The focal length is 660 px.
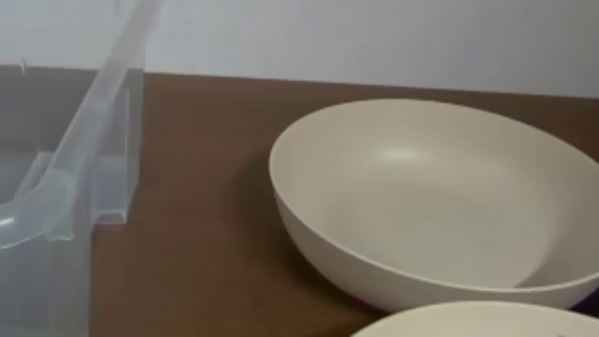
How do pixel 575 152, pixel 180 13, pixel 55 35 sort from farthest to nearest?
1. pixel 180 13
2. pixel 575 152
3. pixel 55 35

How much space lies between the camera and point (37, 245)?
193 mm

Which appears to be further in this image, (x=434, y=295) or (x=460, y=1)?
(x=460, y=1)

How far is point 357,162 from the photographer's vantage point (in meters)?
0.47

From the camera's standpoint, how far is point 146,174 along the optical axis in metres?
0.46

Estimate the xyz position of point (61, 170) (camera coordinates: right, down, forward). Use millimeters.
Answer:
(-77, 1, 204)

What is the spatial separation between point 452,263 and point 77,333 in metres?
0.23

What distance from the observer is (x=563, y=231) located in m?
0.42

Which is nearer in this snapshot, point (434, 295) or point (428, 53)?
point (434, 295)

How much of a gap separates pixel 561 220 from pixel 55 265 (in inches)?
12.55

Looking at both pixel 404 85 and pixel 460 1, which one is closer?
pixel 460 1

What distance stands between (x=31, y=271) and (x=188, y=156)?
288 millimetres

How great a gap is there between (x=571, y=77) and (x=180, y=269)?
42.6 cm

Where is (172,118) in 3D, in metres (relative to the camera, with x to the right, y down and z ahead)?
(-0.107, -0.042, 0.538)

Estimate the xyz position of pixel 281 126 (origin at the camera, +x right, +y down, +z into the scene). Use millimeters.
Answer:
(-17, -35, 544)

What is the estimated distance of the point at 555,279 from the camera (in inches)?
15.30

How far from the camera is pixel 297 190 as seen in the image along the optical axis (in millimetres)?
416

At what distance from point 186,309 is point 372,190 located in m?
0.17

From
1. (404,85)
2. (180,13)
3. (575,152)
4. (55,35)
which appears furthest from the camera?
(404,85)

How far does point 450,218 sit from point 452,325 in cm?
15.6

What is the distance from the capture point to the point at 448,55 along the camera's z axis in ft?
2.03

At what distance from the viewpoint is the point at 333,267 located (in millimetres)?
348

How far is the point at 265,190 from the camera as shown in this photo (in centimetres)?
45.7
